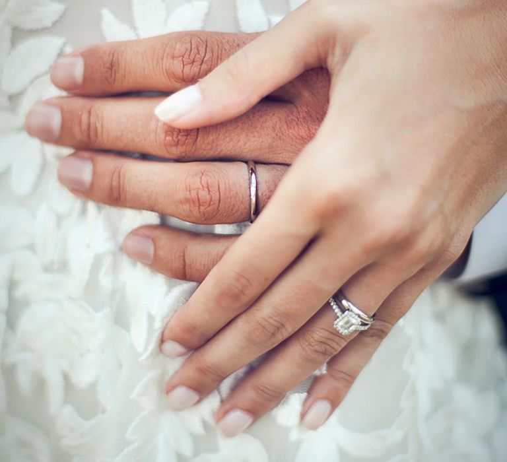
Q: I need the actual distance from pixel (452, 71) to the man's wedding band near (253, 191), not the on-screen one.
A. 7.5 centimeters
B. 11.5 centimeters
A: A
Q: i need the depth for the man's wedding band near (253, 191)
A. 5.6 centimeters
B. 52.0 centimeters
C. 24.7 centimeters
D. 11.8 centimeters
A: C
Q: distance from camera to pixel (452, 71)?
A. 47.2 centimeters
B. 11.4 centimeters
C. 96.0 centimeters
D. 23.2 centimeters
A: D
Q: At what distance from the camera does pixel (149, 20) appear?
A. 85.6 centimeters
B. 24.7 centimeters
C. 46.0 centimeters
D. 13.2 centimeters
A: B
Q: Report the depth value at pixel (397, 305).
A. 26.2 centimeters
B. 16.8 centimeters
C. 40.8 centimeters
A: A
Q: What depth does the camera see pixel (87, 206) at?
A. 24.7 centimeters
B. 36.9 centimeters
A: A
